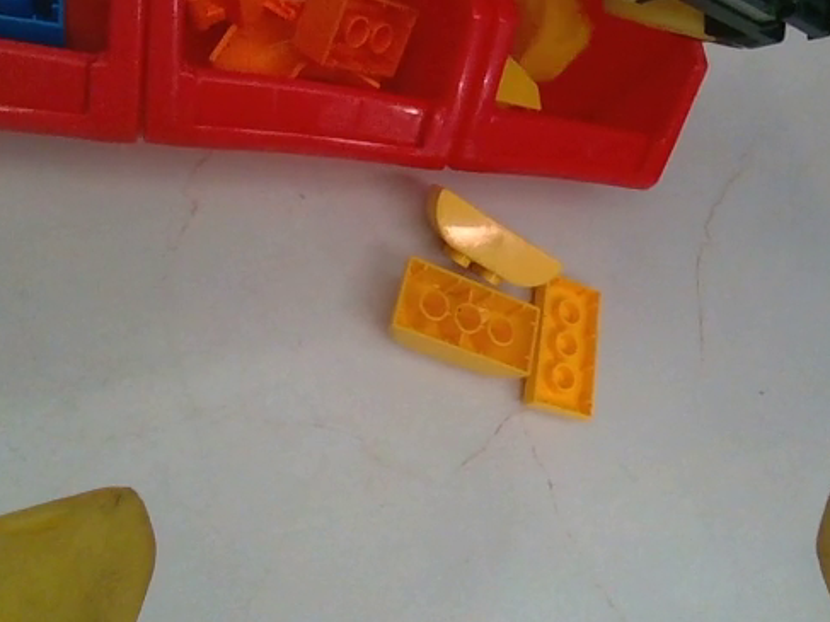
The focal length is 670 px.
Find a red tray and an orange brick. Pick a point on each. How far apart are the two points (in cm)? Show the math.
Red tray: at (80, 89), depth ≈ 21.6 cm
Orange brick: at (353, 29), depth ≈ 27.5 cm
Gap across the image ≈ 8.8 cm
Depth gap = 27.5 − 21.6 = 5.9 cm
Straight-line distance = √(gap across the image² + depth gap²) = √(8.8² + 5.9²) = 10.6 cm
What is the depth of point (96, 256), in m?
0.239
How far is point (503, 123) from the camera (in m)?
0.291
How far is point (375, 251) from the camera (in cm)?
29.3
